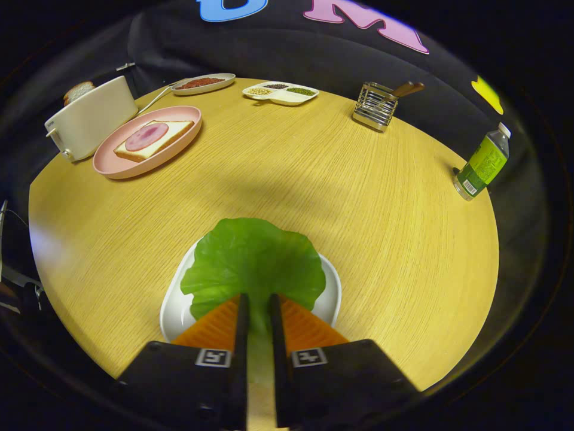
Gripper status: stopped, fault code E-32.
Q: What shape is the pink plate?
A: The pink plate is oval.
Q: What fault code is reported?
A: The reported fault code is E-32.
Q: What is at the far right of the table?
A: A bottle with a green label
Q: hey which is further back, the point at [293, 179] or the surface at [287, 324]
A: the point at [293, 179]
Q: Would you say the pink plate at [113, 167] or the white tray at [331, 287] is farther from the camera?
A: The pink plate, I'd say.
Q: How far would I have to move to get from the white tray at [331, 287] to the surface at [326, 242] in a straight line in metres?
A: About 0.053 m, straight-line.
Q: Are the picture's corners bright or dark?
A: Dark
